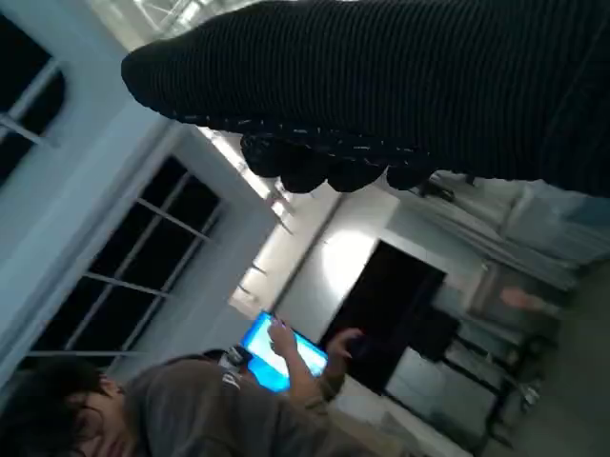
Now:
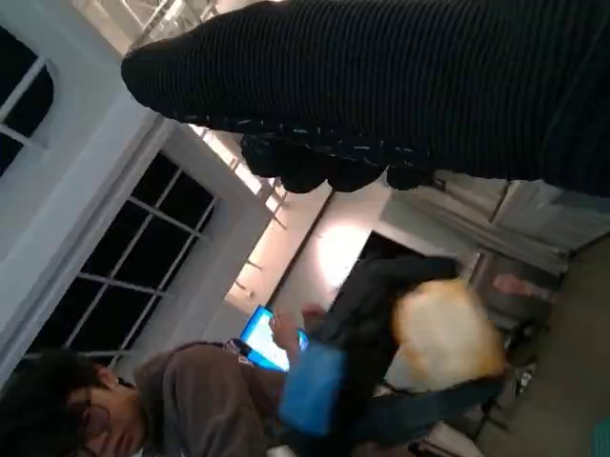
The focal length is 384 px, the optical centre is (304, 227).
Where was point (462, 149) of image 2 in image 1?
on the gripper
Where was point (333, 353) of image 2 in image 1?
moved
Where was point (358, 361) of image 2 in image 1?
moved
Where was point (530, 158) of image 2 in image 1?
on the gripper
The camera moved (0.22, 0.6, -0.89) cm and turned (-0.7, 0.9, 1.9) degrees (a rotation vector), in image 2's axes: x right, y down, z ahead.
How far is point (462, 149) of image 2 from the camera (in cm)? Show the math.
Match in image 1: it moves with the camera, so can't triangulate
Estimated depth ≈ 7.5 cm
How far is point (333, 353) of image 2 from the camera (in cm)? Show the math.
Match in image 1: it moved, so can't triangulate
Estimated depth ≈ 19.3 cm
